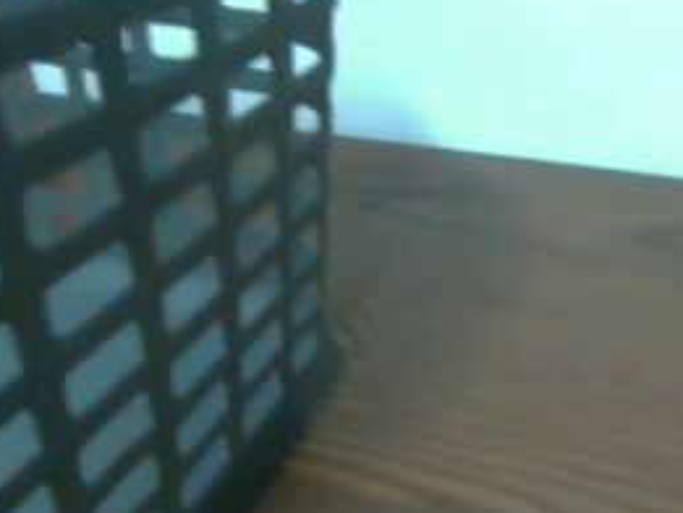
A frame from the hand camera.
1. Tell me how far into the scene the point at (x=244, y=409) sits, measured from the camera. I need it in inches. Return JSON.
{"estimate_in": 11.8}
2. Tell me how far into the scene the point at (x=252, y=396) sits, measured from the camera. I need it in inches. Return JSON.
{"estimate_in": 11.9}
3. Tell me how far into the scene the point at (x=446, y=22) sits, measured from the camera. I need it in inches. Return JSON.
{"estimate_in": 23.9}
4. Tell me how far into the scene the point at (x=239, y=247) sits, measured from the camera. I need it in inches. Return JSON.
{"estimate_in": 10.5}
5. Tell me how far into the scene the point at (x=87, y=11) sits, measured from the camera. I need it in inches. Return JSON.
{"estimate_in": 7.3}
6. Tell me how far into the scene the point at (x=281, y=137) sits, measured from the camera. I need it in inches. Return JSON.
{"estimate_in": 10.8}
7. how far away is the point at (x=367, y=56) from the camera in this shot
I need it in inches. Return JSON.
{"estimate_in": 25.4}
8. How far does the point at (x=281, y=137) sit from the point at (x=244, y=409), in inches? Return JSON.
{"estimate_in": 3.7}
